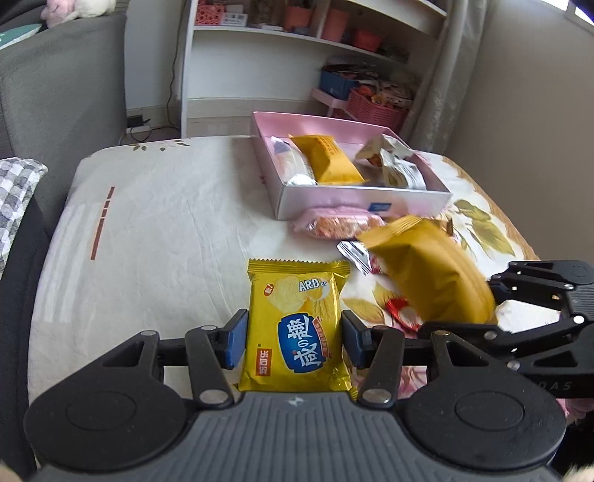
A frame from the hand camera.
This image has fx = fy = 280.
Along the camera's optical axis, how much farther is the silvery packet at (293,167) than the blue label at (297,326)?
That's about 18.3 centimetres.

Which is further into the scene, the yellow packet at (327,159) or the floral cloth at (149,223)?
My answer is the yellow packet.

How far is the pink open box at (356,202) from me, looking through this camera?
It's about 30.1 centimetres away.

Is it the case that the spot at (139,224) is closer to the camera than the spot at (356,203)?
Yes

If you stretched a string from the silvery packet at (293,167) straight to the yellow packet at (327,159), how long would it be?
Around 4.3 centimetres, point to point.

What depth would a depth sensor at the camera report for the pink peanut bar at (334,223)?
It's about 26.6 centimetres away.

